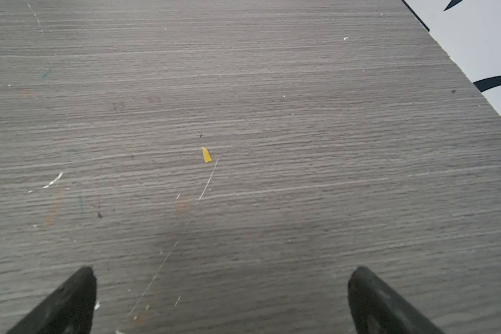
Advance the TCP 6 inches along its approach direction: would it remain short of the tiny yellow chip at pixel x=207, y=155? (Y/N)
N
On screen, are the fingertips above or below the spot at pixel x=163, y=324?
above
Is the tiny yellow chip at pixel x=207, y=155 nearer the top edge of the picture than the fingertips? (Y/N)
Y
